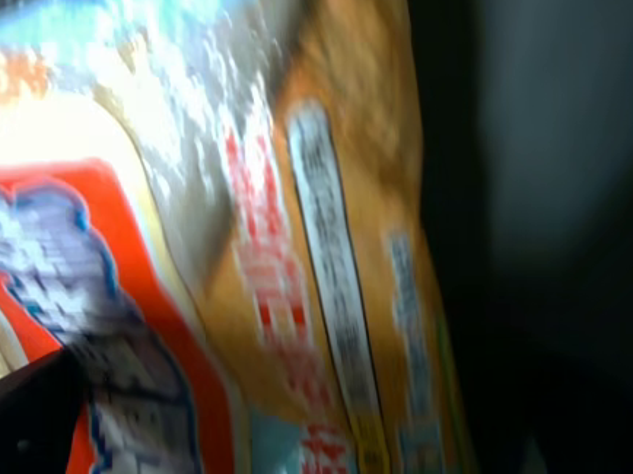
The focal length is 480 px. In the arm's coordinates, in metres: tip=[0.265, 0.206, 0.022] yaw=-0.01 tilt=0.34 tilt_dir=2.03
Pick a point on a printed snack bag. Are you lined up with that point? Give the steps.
Printed snack bag: pixel (129, 139)
Where the gripper would land: (297, 379)
Offset right in the picture ≈ -0.022 m
Offset up in the picture ≈ 0.048 m
Picture right, in the arm's axes = (cos(yaw), sin(yaw)) = (cos(-0.01), sin(-0.01)) = (1.000, -0.010)
Picture up, in the arm's axes = (-sin(yaw), cos(yaw)) = (0.010, 1.000)
Move = offset right × picture right + offset up × picture up = -0.022 × (1.000, -0.010) + 0.048 × (0.010, 1.000) = (-0.022, 0.048) m
New position = tip + move = (0.265, 0.206) + (-0.022, 0.048) = (0.243, 0.254) m
Distance to move = √((-0.022)² + 0.048²) = 0.053 m
Lined up (within 0.02 m)? 0.053 ≥ 0.02, so no
